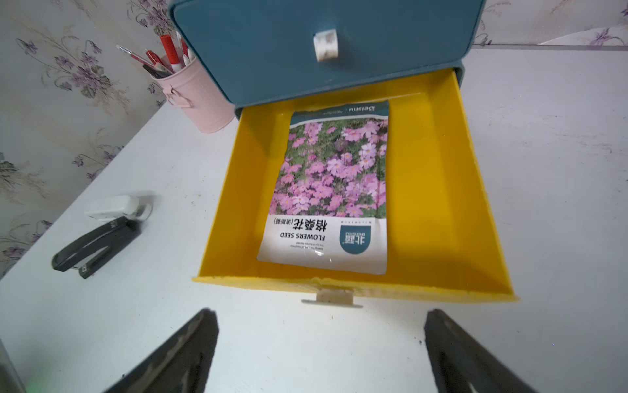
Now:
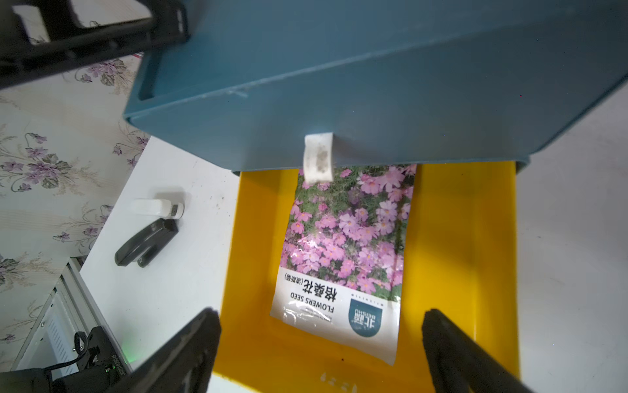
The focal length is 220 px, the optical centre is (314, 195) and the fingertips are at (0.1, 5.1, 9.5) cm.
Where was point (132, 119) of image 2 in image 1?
[178, 8]
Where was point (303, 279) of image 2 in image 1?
[293, 219]
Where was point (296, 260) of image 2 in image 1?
[285, 206]
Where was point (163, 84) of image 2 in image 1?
out of view
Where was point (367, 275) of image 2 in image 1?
[355, 203]
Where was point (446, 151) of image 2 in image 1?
[406, 52]
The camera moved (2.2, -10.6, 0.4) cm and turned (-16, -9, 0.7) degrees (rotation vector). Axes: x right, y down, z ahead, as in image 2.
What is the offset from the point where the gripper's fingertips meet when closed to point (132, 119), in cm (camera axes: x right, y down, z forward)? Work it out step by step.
Same point in image 1: (178, 8)
Lens distortion: small
With the camera's turn undone = (178, 8) rotated by (16, 9, -0.7) degrees = (182, -102)
Disparity in y = -102 - 119 = -221 px
Pixels from centre = -102 - 195 = -297 px
Depth = (focal length * move down - pixels from centre * move ahead) / disparity = (220 * (-10.6) - (-297) * 0.4) / (-221) = (-2332 - (-118.8)) / (-221) = -2213.2 / (-221) = 10.0 cm
Right of the camera ≈ -8.3 cm
Down from the camera ≈ -3.2 cm
Offset = (right, down, depth) - fingertips = (-8.3, -3.2, 10.0) - (0.1, 5.1, 9.5) = (-8.4, -8.3, 0.5) cm
Is that point where the fingertips would close? no
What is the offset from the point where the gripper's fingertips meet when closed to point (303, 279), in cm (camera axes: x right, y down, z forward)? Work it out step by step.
Same point in image 1: (293, 219)
Lens distortion: small
With the camera's turn undone = (293, 219) rotated by (16, 9, -0.7) degrees = (328, 157)
Disparity in y = 157 - 279 = -122 px
Pixels from centre = 157 - 195 = -38 px
Depth = (focal length * move down - pixels from centre * move ahead) / disparity = (220 * (-10.6) - (-38) * 0.4) / (-122) = (-2332 - (-15.2)) / (-122) = -2316.8 / (-122) = 19.0 cm
Right of the camera ≈ -0.9 cm
Down from the camera ≈ 6.7 cm
Offset = (right, down, depth) - fingertips = (-0.9, 6.7, 19.0) - (0.1, 5.1, 9.5) = (-1.0, 1.6, 9.5) cm
Is that point where the fingertips would close? no
